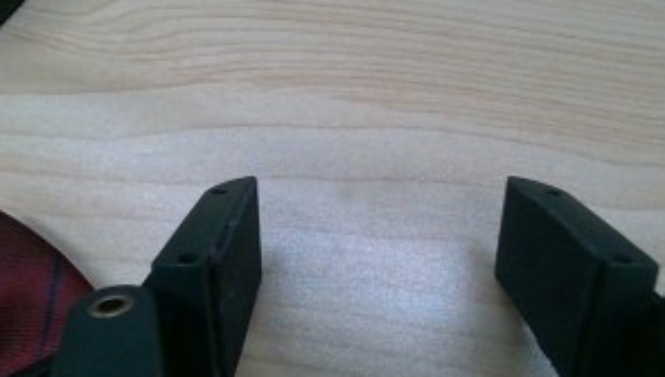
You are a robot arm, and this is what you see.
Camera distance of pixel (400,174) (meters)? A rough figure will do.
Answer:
0.12 meters.
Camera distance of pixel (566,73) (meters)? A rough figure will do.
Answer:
0.14 meters.
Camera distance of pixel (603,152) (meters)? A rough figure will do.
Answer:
0.13 meters.
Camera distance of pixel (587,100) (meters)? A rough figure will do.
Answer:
0.13 meters.
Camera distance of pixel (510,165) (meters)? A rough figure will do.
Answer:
0.12 meters.
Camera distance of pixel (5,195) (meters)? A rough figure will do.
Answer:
0.12 meters.
